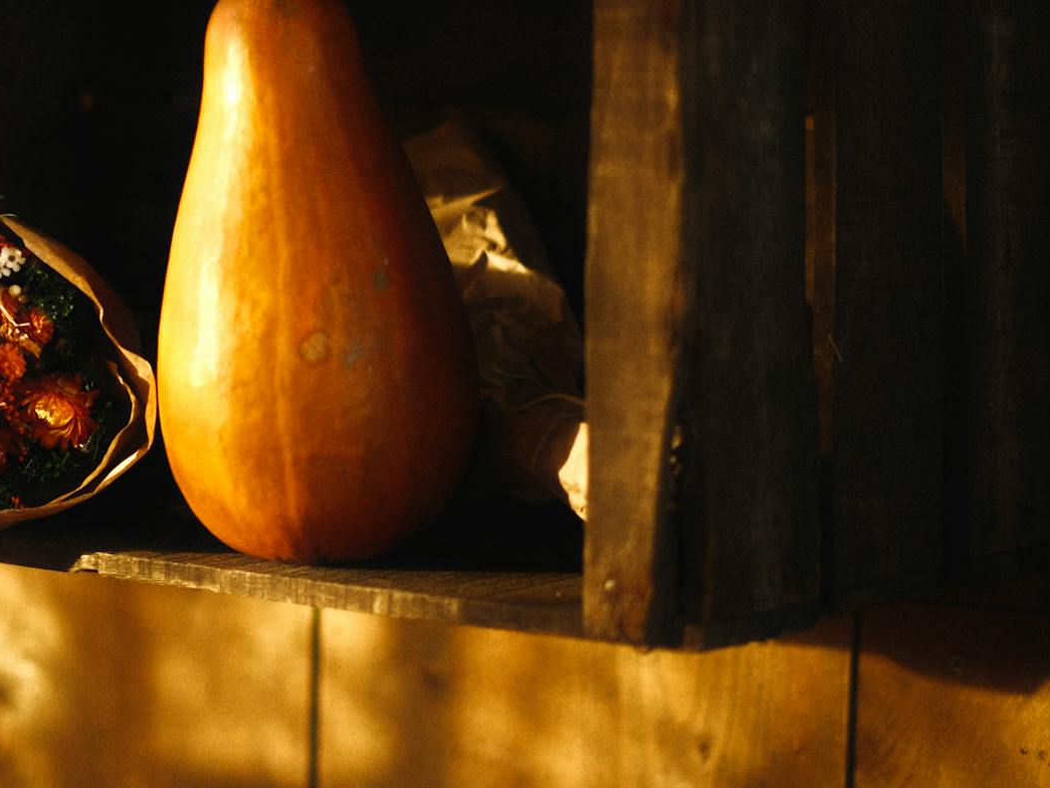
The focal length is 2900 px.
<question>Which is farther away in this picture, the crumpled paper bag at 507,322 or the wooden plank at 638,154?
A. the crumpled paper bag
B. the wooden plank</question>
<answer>A. the crumpled paper bag</answer>
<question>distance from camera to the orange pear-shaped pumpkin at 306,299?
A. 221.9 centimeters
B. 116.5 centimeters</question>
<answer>B. 116.5 centimeters</answer>
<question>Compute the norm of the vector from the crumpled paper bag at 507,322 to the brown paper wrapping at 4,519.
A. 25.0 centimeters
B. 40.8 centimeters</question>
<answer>A. 25.0 centimeters</answer>
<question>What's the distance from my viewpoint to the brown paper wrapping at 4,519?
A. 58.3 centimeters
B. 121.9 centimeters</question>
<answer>B. 121.9 centimeters</answer>
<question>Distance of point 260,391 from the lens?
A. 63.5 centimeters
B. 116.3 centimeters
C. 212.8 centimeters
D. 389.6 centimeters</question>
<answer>B. 116.3 centimeters</answer>
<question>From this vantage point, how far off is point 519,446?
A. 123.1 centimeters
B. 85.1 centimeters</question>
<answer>A. 123.1 centimeters</answer>
